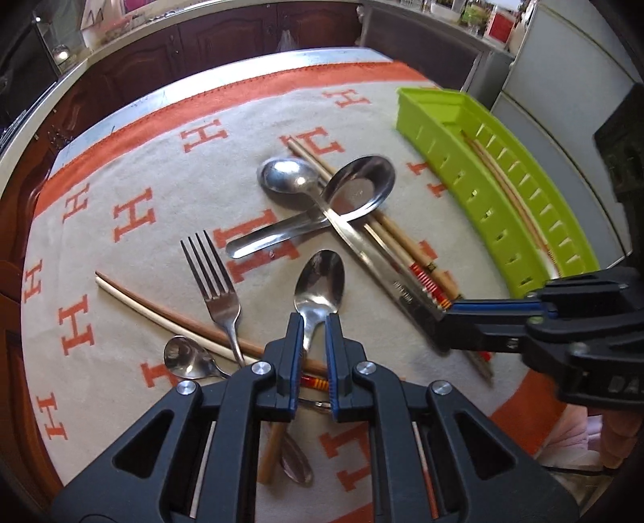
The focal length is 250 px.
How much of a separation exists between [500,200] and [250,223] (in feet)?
0.604

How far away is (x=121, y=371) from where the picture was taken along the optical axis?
0.116 m

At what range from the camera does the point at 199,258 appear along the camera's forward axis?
15.5 cm

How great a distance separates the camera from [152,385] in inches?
4.56

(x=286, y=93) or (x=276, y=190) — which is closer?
(x=276, y=190)

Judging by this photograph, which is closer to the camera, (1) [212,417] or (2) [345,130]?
(1) [212,417]

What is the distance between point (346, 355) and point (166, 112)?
343mm

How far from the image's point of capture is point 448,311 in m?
0.104

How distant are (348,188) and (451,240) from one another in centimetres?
9.0

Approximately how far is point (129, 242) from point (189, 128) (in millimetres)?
145

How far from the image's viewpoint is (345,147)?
21.4 cm

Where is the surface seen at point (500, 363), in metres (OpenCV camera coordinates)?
(0.135, 0.081, 0.129)

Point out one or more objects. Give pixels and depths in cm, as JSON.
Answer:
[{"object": "long ladle", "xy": [342, 225], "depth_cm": 16.4}, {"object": "small spoon", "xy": [185, 357], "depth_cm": 11.9}, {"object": "fork", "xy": [223, 308], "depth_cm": 13.9}, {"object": "steel teaspoon", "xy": [319, 288], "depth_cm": 14.8}, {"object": "red-banded chopsticks", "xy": [407, 257], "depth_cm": 16.0}]

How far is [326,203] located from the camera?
0.555 feet

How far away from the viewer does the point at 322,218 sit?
0.551 ft

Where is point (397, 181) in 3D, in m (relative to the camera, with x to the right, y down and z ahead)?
(0.070, -0.061, 0.197)

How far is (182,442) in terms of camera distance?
44 millimetres

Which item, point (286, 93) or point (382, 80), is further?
point (382, 80)
